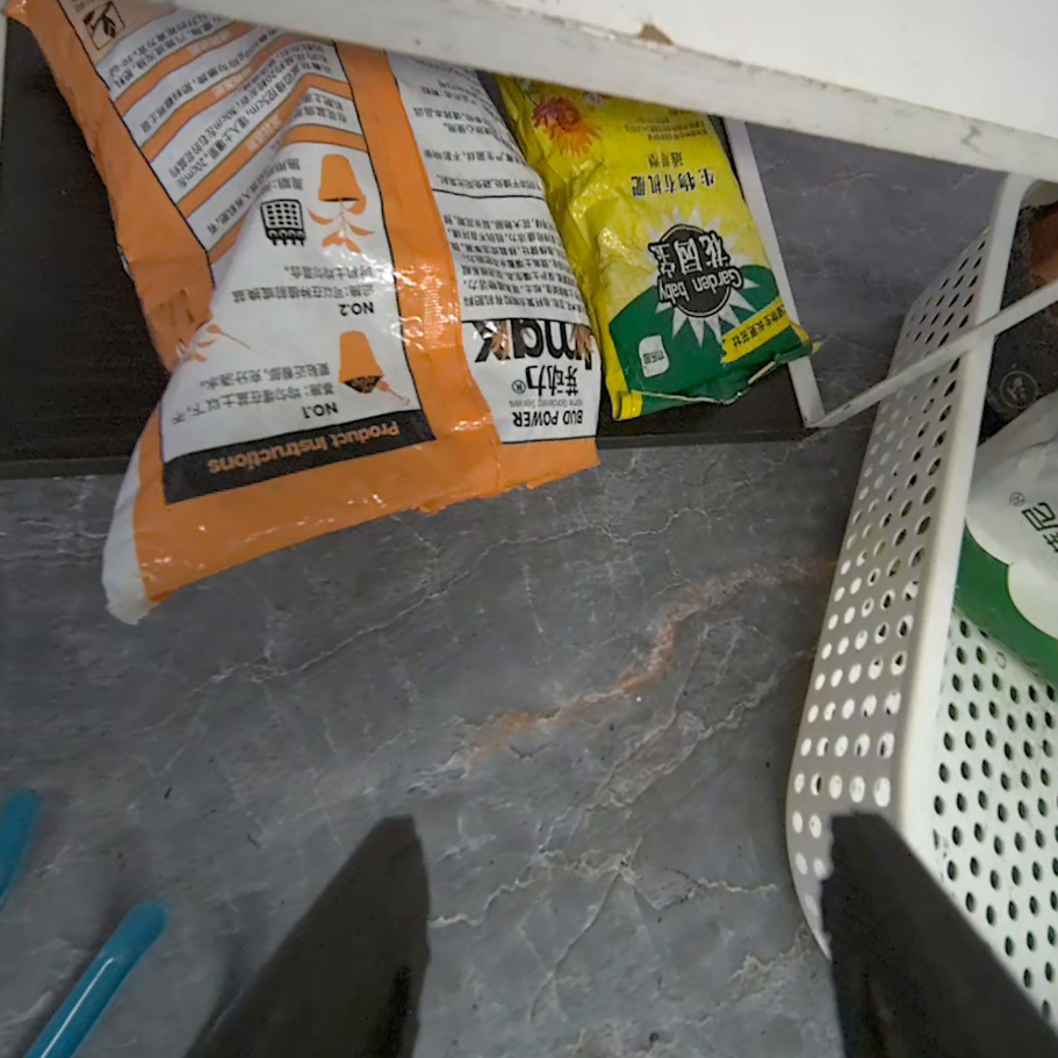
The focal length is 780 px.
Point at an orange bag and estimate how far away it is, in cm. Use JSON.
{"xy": [343, 251], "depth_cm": 19.2}
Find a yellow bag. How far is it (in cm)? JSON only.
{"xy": [645, 193], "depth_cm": 29.0}
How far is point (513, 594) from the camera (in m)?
0.259
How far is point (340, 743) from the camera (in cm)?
22.2
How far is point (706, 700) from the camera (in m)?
0.277
